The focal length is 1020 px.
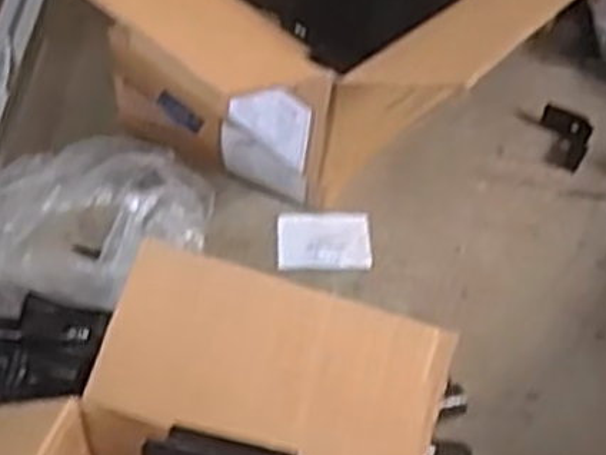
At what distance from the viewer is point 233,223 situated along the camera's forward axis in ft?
3.488

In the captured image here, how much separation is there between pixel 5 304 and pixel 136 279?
254 mm

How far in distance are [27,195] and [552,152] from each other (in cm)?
57.8

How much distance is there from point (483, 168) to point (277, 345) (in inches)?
17.08

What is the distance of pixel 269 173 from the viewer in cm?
106.9

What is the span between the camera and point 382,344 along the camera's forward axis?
79.1cm

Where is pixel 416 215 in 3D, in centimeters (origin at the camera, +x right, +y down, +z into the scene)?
(12.3, -1.5, 109.5)

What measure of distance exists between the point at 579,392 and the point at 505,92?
420 mm

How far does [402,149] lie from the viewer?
45.21 inches

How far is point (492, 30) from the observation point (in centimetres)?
82.2

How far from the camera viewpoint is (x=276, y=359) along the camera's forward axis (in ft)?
2.610

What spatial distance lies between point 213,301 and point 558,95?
621mm

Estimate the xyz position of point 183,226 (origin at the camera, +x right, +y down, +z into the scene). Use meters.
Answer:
(-0.108, -0.003, 0.937)

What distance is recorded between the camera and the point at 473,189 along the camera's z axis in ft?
3.662

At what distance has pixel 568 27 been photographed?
1.318m

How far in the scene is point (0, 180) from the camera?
104.6 cm

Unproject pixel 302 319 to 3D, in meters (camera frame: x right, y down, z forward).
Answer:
(0.000, 0.070, 0.800)
